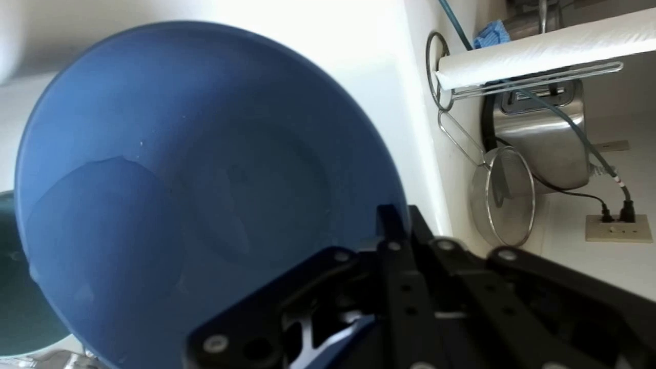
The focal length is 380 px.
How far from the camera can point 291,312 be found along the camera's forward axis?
97mm

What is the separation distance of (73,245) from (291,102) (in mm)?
122

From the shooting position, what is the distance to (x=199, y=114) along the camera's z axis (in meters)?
0.194

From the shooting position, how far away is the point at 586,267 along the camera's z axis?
2.712 ft

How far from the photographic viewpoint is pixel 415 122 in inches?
20.50

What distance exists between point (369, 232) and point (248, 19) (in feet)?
0.820

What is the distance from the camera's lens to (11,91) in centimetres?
21.3

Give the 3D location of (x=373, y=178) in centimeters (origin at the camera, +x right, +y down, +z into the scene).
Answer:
(2.0, -0.4, 17.1)

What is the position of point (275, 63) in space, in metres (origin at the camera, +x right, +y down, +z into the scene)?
(-0.024, -0.053, 0.162)

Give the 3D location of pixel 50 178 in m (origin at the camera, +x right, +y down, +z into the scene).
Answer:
(-0.122, -0.004, 0.165)

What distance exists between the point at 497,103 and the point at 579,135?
0.170 m

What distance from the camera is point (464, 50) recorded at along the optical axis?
2.340 feet

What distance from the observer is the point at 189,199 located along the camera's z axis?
21.2 centimetres

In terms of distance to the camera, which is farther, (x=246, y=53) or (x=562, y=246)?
(x=562, y=246)

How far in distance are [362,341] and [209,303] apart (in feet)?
0.460

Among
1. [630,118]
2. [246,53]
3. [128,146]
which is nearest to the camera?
[246,53]

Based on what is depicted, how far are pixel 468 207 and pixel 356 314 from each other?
615 mm

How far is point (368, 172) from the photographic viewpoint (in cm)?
17.3

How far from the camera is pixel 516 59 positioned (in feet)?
1.782

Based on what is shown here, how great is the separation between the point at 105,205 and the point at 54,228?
0.078ft

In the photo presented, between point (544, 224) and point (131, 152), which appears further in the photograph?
point (544, 224)

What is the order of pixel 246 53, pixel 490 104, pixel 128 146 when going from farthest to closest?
pixel 490 104
pixel 128 146
pixel 246 53

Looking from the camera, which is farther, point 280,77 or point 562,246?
point 562,246
